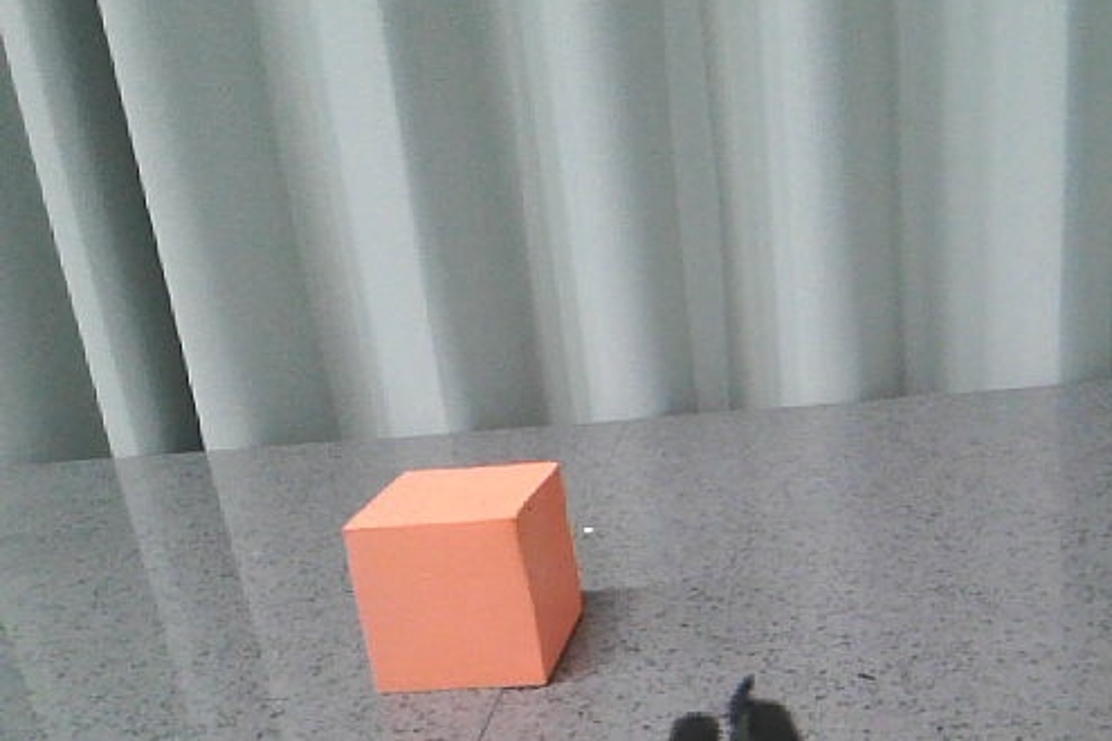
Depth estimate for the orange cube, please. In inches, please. 14.6 in
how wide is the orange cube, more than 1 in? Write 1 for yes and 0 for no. 1
